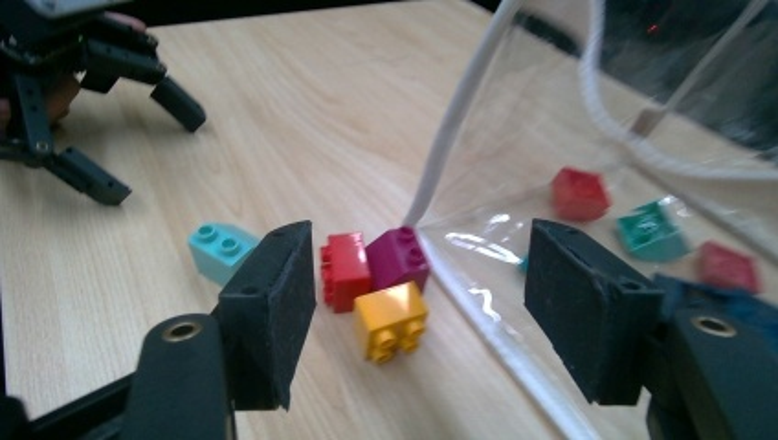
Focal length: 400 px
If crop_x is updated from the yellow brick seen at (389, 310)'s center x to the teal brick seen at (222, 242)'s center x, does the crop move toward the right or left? Left.
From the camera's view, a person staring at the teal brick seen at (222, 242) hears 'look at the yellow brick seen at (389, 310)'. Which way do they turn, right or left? Right.
